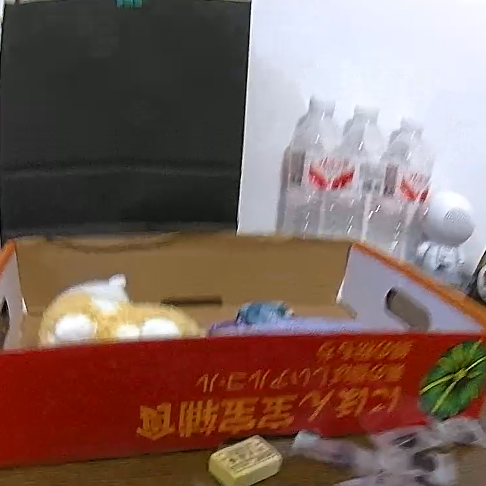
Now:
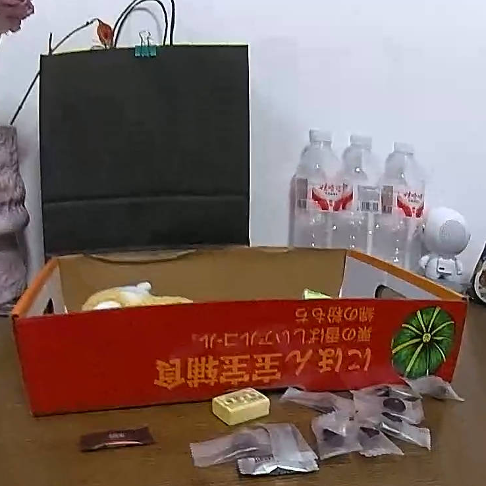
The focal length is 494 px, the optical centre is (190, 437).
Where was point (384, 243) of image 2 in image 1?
[383, 228]
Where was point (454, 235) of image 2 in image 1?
[459, 224]
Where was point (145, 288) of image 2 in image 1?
[119, 285]
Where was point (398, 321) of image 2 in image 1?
[434, 357]
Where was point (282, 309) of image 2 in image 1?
[301, 346]
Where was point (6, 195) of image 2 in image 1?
out of view
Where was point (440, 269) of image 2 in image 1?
[439, 259]
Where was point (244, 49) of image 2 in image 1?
[245, 4]
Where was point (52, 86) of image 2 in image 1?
[15, 37]
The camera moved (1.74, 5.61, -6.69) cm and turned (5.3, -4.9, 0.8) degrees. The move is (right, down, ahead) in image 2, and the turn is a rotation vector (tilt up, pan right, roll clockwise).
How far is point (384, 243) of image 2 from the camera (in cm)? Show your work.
Match in image 1: (383, 228)
Lens distortion: too large to triangulate
Estimated depth ≈ 65.3 cm
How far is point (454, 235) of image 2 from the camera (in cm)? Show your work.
Match in image 1: (459, 224)
Lens distortion: too large to triangulate
Estimated depth ≈ 62.1 cm
